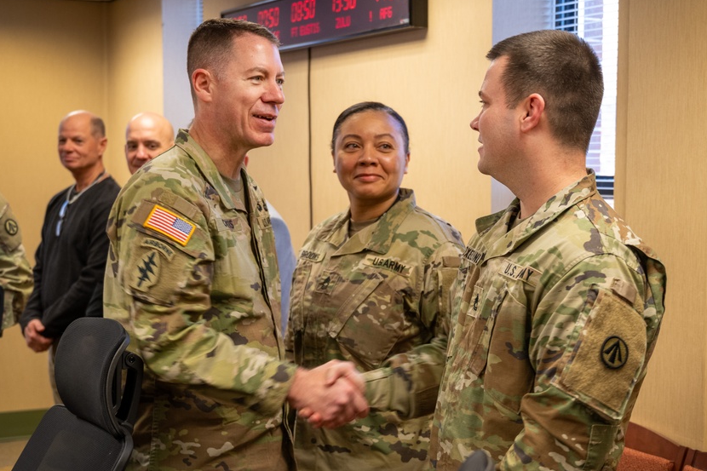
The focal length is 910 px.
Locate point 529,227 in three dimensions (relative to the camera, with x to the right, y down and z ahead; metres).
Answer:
(0.33, -0.01, 1.70)

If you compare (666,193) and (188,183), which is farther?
(666,193)

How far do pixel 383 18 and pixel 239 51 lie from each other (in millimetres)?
1763

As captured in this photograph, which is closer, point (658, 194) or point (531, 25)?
point (658, 194)

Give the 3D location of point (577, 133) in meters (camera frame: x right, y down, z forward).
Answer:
(0.44, -0.20, 1.77)

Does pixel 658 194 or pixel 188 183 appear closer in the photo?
pixel 188 183

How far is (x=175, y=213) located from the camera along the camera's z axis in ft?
6.43

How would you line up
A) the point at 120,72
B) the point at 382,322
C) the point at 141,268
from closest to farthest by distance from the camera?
1. the point at 141,268
2. the point at 382,322
3. the point at 120,72

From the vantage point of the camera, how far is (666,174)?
2.63m

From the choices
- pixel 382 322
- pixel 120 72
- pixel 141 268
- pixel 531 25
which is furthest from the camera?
pixel 120 72

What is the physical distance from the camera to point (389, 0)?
3841mm

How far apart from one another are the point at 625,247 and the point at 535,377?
0.28m

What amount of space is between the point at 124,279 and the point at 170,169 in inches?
10.7

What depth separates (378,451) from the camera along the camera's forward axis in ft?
7.92

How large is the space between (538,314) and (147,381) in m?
0.92

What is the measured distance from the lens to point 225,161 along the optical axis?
225 centimetres

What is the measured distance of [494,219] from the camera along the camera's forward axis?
1.99 meters

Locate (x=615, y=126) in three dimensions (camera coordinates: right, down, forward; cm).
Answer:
(86, -36, 296)

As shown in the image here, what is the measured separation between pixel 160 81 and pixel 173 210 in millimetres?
4259

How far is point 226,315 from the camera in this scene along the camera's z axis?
205cm

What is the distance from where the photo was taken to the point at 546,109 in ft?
5.72

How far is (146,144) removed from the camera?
4421mm

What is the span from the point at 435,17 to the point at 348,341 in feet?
5.75
